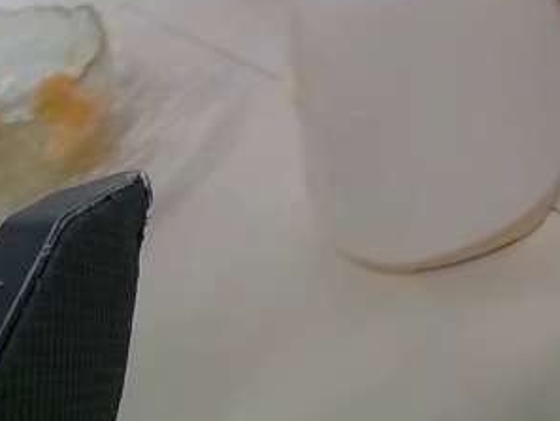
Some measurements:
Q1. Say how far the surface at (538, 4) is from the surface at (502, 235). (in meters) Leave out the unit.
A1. 0.107

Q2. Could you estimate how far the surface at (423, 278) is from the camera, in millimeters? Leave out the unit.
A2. 353

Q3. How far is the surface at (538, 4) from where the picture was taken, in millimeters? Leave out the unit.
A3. 296

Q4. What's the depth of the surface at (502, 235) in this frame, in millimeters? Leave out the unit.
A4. 344

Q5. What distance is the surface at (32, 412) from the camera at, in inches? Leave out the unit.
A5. 2.7

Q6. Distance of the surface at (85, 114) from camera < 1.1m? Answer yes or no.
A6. yes

